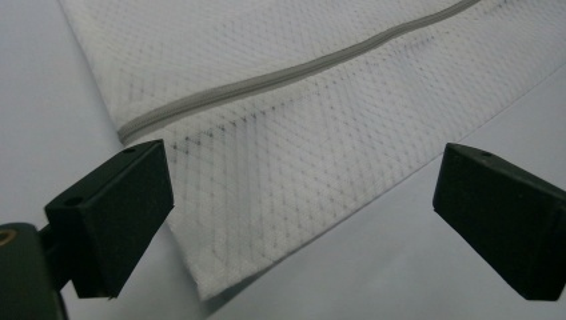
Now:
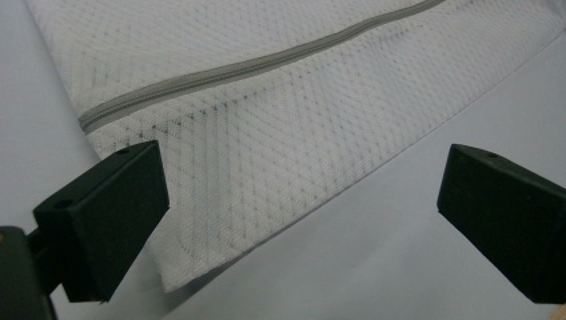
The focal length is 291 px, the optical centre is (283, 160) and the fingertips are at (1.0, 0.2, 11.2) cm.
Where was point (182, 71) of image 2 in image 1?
[212, 84]
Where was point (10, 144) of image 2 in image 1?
[55, 156]
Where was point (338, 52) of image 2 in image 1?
[363, 62]
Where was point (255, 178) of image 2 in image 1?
[285, 187]
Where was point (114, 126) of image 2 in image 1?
[149, 138]
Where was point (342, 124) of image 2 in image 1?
[370, 133]
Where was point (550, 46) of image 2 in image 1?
out of view
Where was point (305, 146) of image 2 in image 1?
[332, 155]
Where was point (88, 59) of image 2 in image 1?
[125, 75]
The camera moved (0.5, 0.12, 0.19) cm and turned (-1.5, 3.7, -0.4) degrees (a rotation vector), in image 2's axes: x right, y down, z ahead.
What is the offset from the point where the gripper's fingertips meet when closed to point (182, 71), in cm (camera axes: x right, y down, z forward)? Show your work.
Match in image 1: (212, 84)
Lens distortion: small
With the camera's turn undone = (212, 84) rotated by (1.5, -3.7, 0.4) degrees = (192, 74)
Parallax in x = 192 - 182 = 10 px
Pixels from centre = 192 - 283 = -91 px
Depth = (focal length * move right - pixels from centre * move ahead) / parallax = (291 * 0.5 - (-91) * 0.19) / 10 = (145.5 - (-17.29)) / 10 = 162.79 / 10 = 16.3 cm
Right of the camera = (x - centre x) * depth / focal length = (182 - 283) * 16.3 / 291 = -5.7 cm
Down from the camera = (y - centre y) * depth / focal length = (71 - 160) * 16.3 / 291 = -5.0 cm
Offset = (right, down, depth) - fingertips = (-5.7, -5.0, 16.3) - (1.0, 0.2, 11.2) = (-6.7, -5.2, 5.1) cm
Between the fingers? no
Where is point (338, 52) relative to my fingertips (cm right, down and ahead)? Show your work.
Match in image 1: (363, 62)
Lens distortion: small
With the camera's turn undone = (363, 62) rotated by (1.5, -3.7, 0.4) degrees = (344, 56)
Parallax in x = 344 - 338 = 6 px, too small to triangulate
Estimated depth ≈ 19.5 cm
Right of the camera = (x - centre x) * depth / focal length = (338 - 283) * 19.5 / 291 = 3.7 cm
Down from the camera = (y - centre y) * depth / focal length = (52 - 160) * 19.5 / 291 = -7.2 cm
Offset = (right, down, depth) - fingertips = (3.7, -7.2, 19.5) - (1.0, 0.2, 11.2) = (2.7, -7.4, 8.3) cm
Between the fingers? no
